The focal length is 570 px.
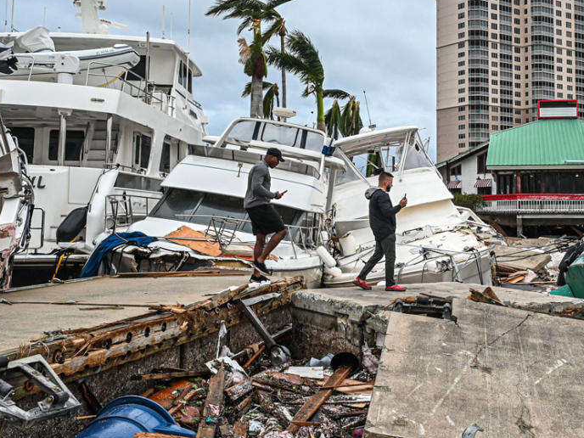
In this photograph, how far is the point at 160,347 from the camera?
480 centimetres

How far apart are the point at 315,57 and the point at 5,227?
17.4m

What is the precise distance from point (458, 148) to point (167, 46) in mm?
61597

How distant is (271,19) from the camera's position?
20.9 meters

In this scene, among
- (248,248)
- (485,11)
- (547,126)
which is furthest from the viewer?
(485,11)

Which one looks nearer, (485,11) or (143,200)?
(143,200)

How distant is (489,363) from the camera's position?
12.9 ft

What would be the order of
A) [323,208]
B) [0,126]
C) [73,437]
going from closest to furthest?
[73,437]
[0,126]
[323,208]

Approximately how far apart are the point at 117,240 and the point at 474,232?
8.83 meters

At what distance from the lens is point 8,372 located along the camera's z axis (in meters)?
3.37

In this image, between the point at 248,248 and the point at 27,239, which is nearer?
the point at 27,239

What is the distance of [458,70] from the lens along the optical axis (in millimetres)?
72947

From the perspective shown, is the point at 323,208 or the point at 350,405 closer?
the point at 350,405

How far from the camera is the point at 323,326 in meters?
6.47

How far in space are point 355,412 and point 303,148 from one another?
30.7ft

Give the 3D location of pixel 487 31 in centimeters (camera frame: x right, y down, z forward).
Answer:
(2553, -2456, 7121)

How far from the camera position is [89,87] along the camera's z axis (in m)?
12.7

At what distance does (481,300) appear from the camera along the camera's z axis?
5.51m

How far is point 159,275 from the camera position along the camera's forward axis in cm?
813

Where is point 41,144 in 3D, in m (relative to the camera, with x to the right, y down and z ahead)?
(-5.56, -1.70, 13.96)

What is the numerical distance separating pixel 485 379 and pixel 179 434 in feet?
6.33

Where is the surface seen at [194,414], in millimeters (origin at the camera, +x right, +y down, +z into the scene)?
(-684, 1422, 4421)

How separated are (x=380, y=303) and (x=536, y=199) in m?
32.9
